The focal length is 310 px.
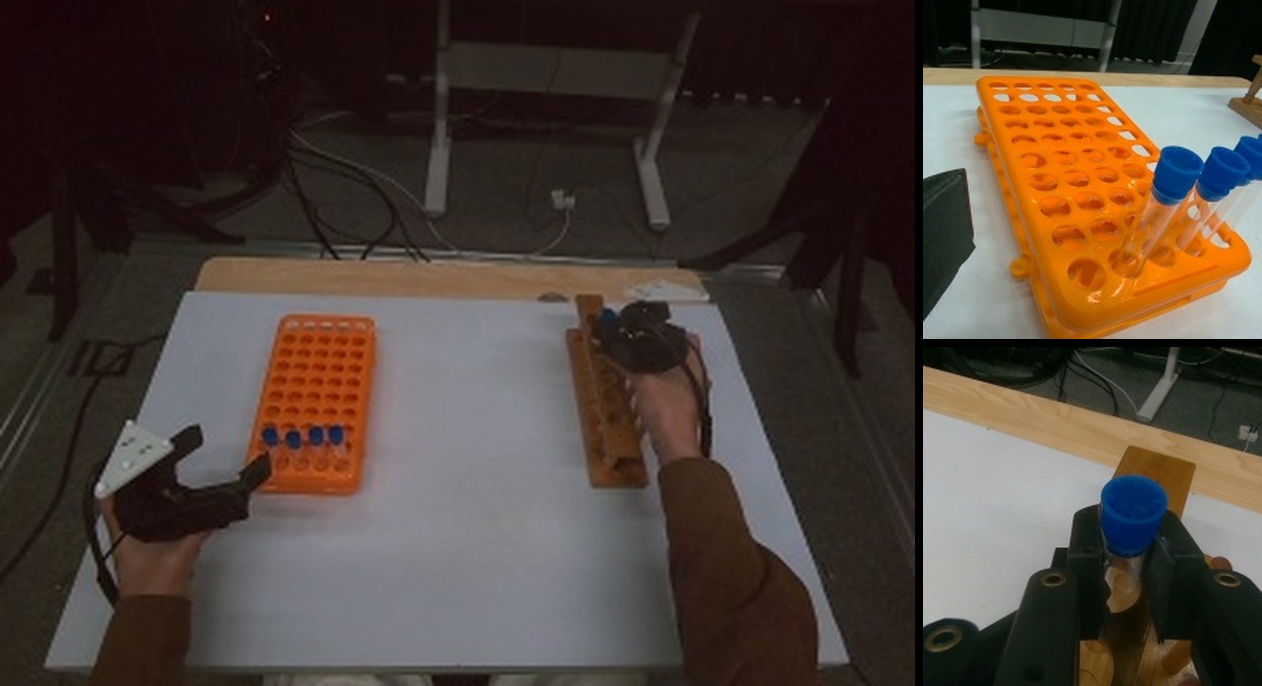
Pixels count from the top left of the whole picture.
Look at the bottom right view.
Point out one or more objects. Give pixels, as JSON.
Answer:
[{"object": "blue-capped test tube", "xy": [1134, 517]}]

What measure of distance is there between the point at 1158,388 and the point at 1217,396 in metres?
0.30

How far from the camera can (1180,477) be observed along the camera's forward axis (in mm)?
144

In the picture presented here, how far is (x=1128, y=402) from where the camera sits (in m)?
1.46

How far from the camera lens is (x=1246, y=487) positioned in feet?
0.94

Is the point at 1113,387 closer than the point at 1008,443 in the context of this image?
No

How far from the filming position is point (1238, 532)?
23.1 cm

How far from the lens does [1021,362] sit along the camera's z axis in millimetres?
1451

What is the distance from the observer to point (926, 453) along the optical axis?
10.79 inches

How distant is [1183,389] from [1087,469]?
1.45m

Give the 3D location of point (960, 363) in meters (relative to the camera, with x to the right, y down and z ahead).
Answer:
(-0.573, -0.666, 1.320)

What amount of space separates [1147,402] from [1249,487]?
122.7 cm

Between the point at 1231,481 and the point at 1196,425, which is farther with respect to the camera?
the point at 1196,425

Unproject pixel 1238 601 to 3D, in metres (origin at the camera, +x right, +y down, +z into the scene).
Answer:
(0.030, 0.018, 0.063)

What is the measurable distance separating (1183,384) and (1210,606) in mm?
1679

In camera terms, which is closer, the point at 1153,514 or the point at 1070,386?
the point at 1153,514

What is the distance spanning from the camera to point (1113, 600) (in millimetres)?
94

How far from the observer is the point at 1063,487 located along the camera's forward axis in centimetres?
25.3
